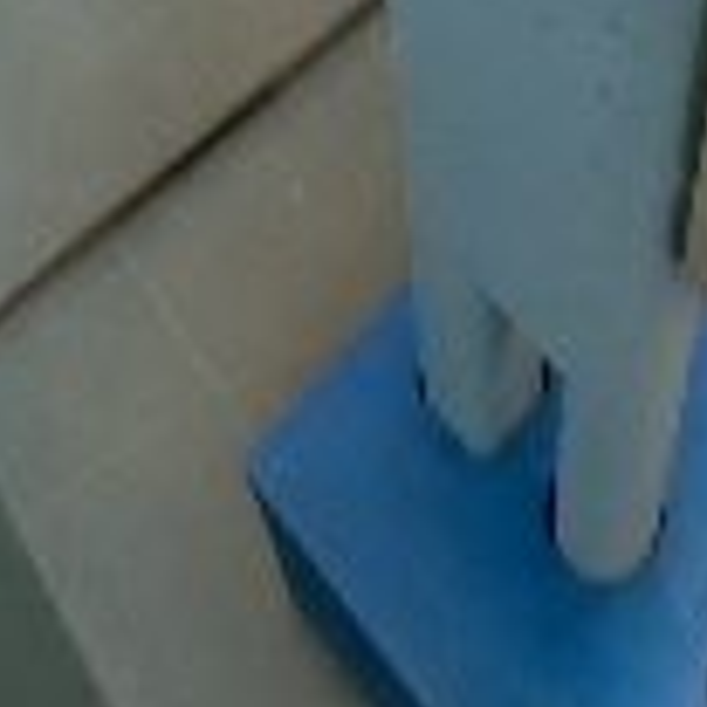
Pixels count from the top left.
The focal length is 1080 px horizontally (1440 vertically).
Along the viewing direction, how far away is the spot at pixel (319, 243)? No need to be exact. 31 cm.
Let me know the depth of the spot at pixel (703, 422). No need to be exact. About 21 cm from the camera.
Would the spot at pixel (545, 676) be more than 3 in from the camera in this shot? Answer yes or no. yes
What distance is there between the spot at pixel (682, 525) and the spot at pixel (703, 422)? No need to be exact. Looks like 2 cm.
